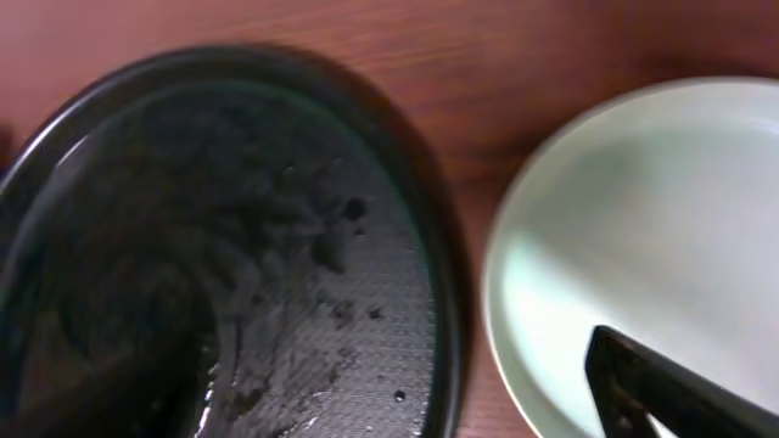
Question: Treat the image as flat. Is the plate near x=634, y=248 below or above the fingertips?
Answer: above

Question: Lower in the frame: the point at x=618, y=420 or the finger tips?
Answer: the point at x=618, y=420

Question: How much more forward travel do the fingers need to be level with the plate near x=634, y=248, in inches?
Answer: 3.8 in

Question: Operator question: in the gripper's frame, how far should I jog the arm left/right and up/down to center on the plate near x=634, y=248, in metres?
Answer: right 0.120 m, down 0.022 m

